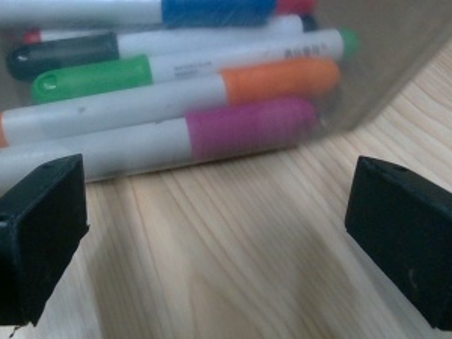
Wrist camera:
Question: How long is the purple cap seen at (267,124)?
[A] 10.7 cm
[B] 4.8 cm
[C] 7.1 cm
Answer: B

